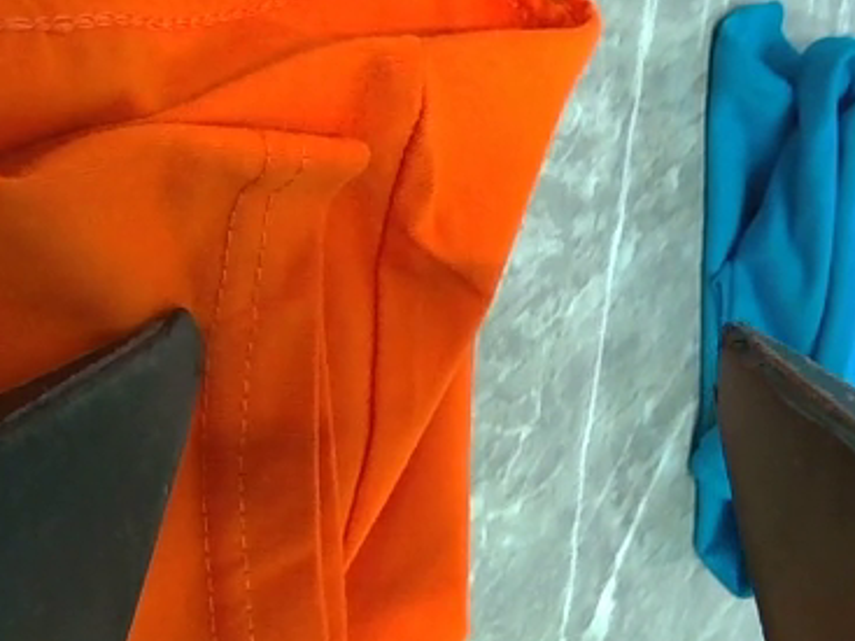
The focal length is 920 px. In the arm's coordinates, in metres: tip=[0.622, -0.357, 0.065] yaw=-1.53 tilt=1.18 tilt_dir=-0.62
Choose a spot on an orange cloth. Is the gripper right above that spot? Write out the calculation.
Orange cloth: pixel (66, 101)
Spot straight below the gripper: (328, 321)
Offset right in the image ~ -0.047 m
Offset up in the image ~ 0.036 m
Image right, in the arm's axes = (cos(yaw), sin(yaw)) = (cos(-1.53), sin(-1.53)) = (0.041, -0.999)
Image up, in the arm's axes = (-sin(yaw), cos(yaw)) = (0.999, 0.041)
Move = offset right * image right + offset up * image up = -0.047 * (0.041, -0.999) + 0.036 * (0.999, 0.041) = (0.034, 0.048) m
Goal = tip + move = (0.622, -0.357) + (0.034, 0.048) = (0.656, -0.309) m
Distance to move = sqrt(0.034**2 + 0.048**2) = 0.059 m
Lined up (within 0.02 m)? 0.059 >= 0.02, so no
